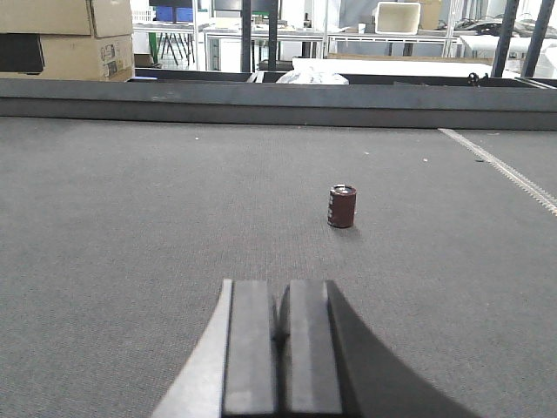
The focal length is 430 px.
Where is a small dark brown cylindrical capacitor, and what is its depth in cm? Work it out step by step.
Pixel: (343, 206)
Edge pixels: (328, 205), (354, 208)
Size in pixels = √((354 − 328)² + (208 − 205)²) = 26 px
Real size ≈ 3.2 cm
Depth = focal length × real size / size in pixels = 430 × 3.2 / 26 = 52.9 cm
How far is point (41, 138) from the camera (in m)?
0.790
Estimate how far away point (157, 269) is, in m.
0.417
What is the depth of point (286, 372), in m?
0.082
